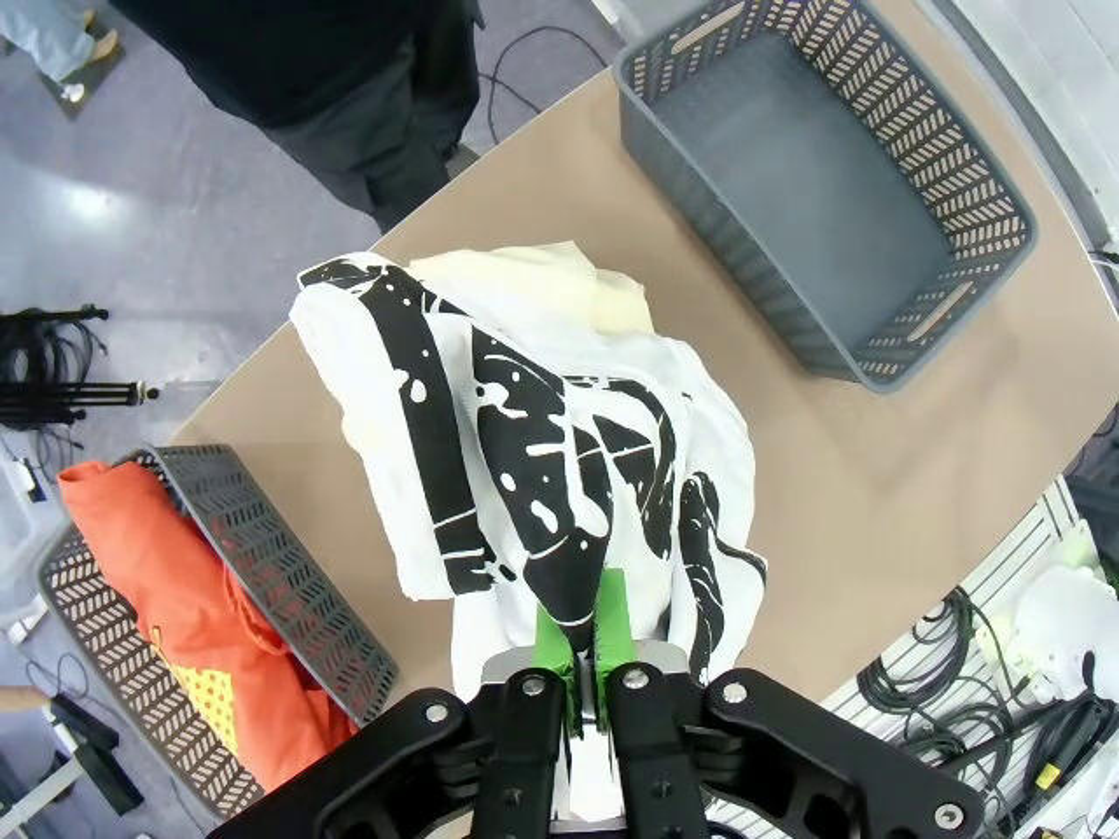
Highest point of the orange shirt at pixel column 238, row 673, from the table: 0.161m
